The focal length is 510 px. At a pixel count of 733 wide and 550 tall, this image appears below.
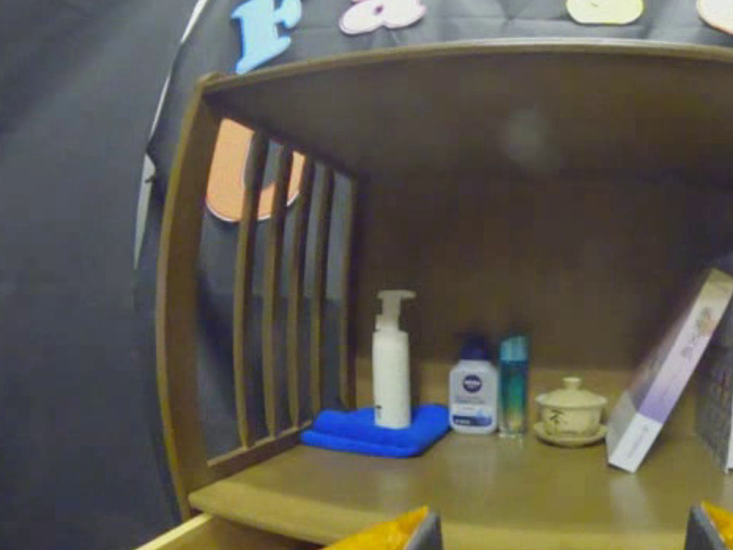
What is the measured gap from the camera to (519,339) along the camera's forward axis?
564 millimetres

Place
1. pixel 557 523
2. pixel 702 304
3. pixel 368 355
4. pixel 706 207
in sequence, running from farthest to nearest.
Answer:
pixel 368 355
pixel 706 207
pixel 702 304
pixel 557 523

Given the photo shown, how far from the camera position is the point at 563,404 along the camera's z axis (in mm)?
504

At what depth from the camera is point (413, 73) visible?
0.356 metres

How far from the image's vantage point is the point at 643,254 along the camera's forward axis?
0.533 m

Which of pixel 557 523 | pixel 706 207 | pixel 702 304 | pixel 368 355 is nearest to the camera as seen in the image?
pixel 557 523

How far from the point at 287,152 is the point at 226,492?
38.9 centimetres

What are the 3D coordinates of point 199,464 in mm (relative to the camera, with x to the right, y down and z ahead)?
(-164, 176, 403)

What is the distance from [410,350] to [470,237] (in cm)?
18.4

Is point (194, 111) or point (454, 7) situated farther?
point (454, 7)

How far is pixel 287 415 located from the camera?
553 mm

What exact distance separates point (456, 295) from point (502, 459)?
0.799ft

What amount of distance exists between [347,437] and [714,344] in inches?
16.21

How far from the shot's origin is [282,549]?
0.406m

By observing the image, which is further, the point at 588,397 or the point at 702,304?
the point at 588,397

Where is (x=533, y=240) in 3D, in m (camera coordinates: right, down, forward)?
(0.201, -0.050, 0.593)

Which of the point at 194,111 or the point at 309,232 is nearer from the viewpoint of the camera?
the point at 194,111

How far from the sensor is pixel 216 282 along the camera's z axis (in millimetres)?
1147

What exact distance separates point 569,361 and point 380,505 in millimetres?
323

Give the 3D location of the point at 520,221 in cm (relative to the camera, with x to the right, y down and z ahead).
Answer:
(18.6, -7.7, 60.1)

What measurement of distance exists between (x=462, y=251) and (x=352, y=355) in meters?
0.215

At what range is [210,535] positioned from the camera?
347 mm

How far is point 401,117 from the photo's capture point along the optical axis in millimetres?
452
